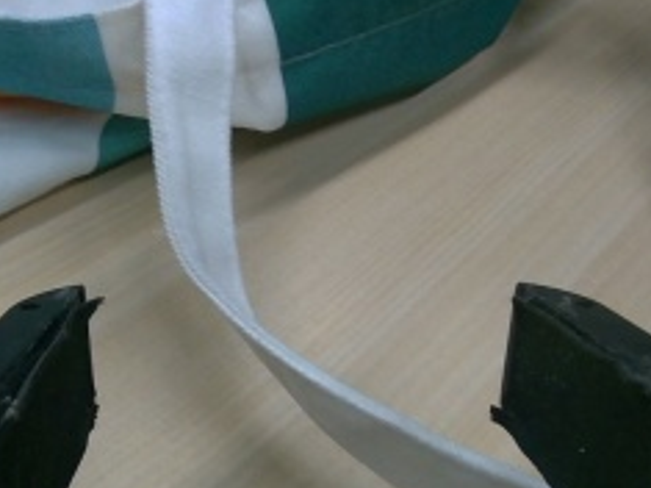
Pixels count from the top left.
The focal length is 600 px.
Which one's further back, the point at (153,353) or the strap at (275,347)?

It's the point at (153,353).

Camera-to-point at (444,458) range? Roughly is fine.

It's roughly 110 mm from the lens.

Is the camera closer to the point at (353,347) than to the point at (170,31)?

no

How far off is the point at (112,189) from whoever took this picture? Roughly is fine.

Somewhere near 192 mm.

Is the point at (524,264) nearer to the camera than the point at (386,353), or the other way round?

Looks like the point at (386,353).

